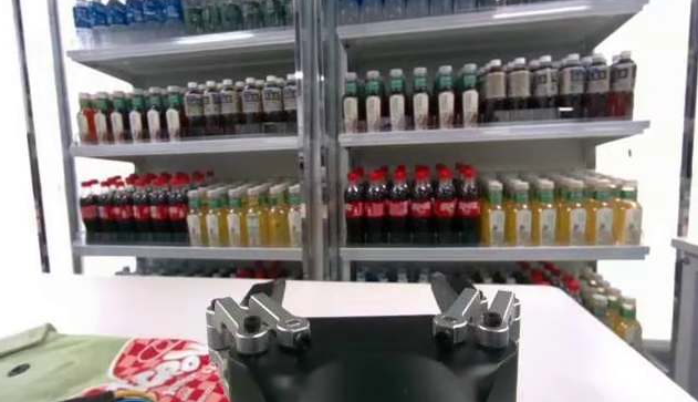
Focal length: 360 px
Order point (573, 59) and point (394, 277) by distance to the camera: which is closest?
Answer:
point (573, 59)
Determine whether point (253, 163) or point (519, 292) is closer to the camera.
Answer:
point (519, 292)
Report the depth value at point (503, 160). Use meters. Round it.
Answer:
1.4 metres
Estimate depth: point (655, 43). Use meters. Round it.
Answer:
1.3 metres
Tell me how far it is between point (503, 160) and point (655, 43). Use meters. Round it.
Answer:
0.7 metres
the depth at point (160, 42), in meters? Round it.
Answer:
1.2 metres
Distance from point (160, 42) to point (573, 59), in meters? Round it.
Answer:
1.3 metres
